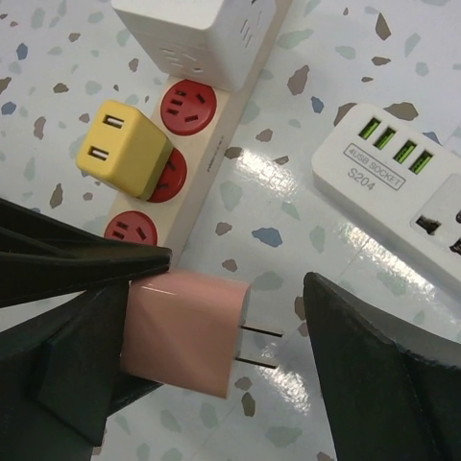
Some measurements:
How many inches is the white cube socket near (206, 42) from the camera along each axis? The axes are x right, y down, z forward; give signed x, y, z. -0.2, -3.6, 7.0
Camera-frame coordinates of the cream power strip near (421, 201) (x right, y down, z forward), in inches? 3.9, -0.7, 7.3
Locate the yellow plug relative to the gripper fingertips. Express the answer as x, y, z in inches on the camera axes x right, y down, z forward. -1.8, -2.3, 1.5
